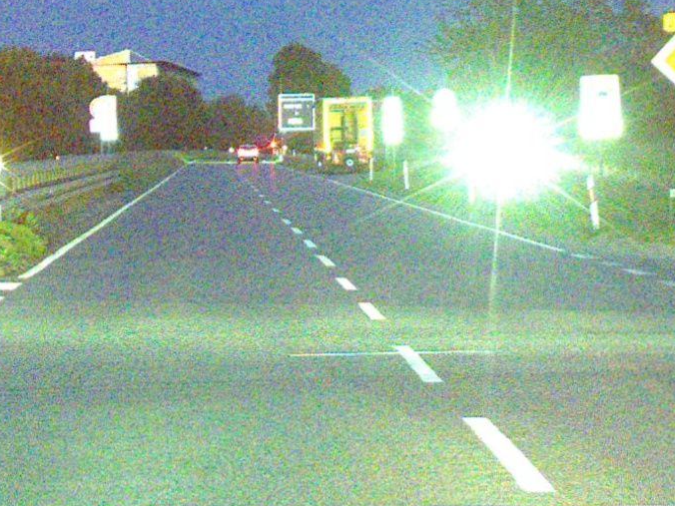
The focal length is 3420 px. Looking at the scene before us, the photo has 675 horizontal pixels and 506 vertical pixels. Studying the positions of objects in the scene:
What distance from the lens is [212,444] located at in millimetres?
17220

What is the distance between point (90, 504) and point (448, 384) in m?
7.18

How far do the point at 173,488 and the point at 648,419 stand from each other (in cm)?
457

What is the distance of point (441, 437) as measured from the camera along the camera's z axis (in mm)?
17580

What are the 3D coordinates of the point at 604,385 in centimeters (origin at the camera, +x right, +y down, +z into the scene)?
(166, 82, 2133)

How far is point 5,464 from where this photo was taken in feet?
53.0

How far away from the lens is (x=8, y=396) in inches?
803

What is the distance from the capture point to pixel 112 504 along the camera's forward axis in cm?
1435

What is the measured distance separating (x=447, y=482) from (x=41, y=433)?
3.41 m

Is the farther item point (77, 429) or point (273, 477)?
point (77, 429)

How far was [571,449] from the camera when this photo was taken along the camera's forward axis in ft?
56.0

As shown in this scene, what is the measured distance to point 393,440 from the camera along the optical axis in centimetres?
1748

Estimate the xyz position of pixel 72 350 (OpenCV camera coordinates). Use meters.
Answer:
(-1.96, 0.72, 25.19)

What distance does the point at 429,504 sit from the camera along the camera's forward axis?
1436 centimetres

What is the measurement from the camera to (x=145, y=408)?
19.6 meters

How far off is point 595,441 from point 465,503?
3050 mm

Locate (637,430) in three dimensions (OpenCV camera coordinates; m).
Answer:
(1.58, 0.93, 18.19)

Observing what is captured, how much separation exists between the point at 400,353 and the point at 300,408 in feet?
17.4

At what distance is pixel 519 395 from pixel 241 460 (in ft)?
14.0
